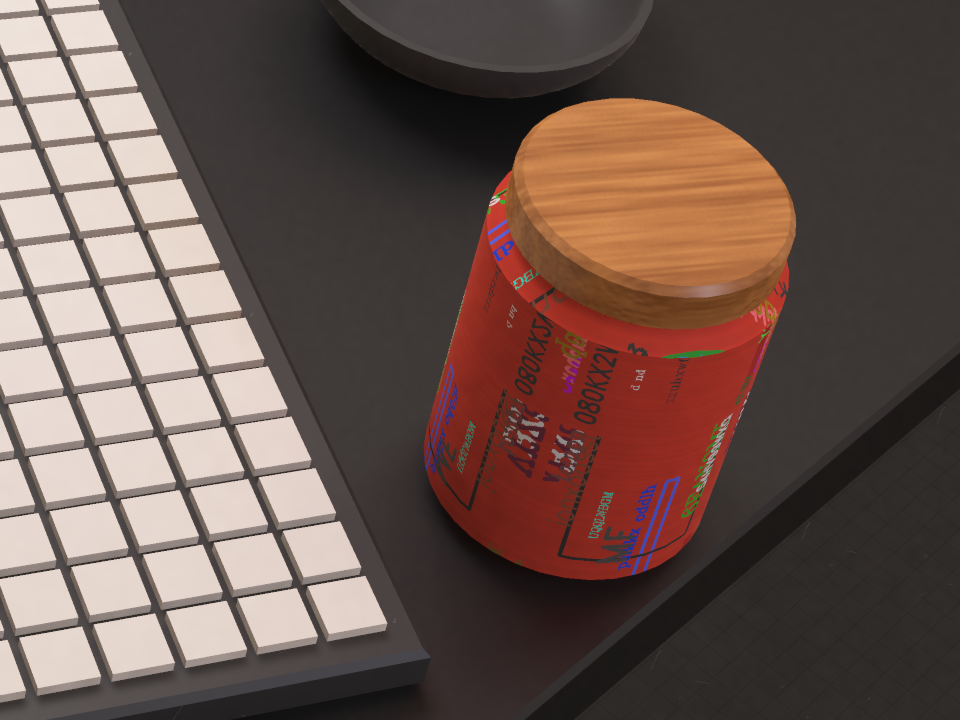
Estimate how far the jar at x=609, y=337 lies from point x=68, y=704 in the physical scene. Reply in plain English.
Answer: The distance is about 6.3 inches.
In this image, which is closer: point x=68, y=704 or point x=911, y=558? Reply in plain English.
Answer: Point x=68, y=704 is the nearer one.
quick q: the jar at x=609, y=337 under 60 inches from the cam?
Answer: yes
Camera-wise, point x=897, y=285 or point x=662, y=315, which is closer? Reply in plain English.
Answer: point x=662, y=315
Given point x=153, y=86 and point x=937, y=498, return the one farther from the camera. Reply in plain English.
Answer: Point x=937, y=498, by depth.
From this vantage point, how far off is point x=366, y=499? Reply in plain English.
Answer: Roughly 32.3 inches.
